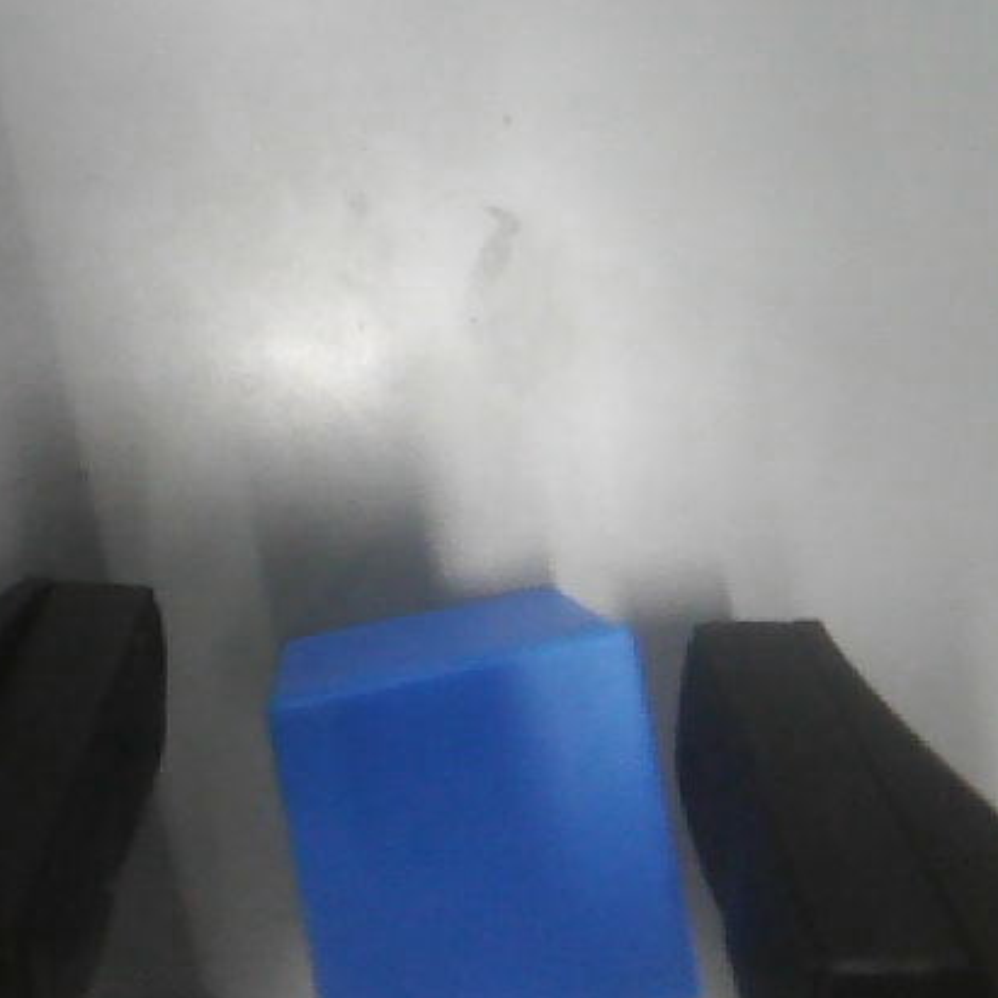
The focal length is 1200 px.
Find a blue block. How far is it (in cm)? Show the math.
Location: (484, 855)
Opposite edges: (296, 858), (659, 791)
Apparent size = √((659 − 296)² + (858 − 791)²) = 369 px
Physical size ≈ 3.4 cm
Distance = focal length × physical size ÷ apparent size = 1200 × 3.4 ÷ 369 = 11.1 cm
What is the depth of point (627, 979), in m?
0.110
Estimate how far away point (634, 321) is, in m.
0.151
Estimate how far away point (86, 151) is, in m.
0.143
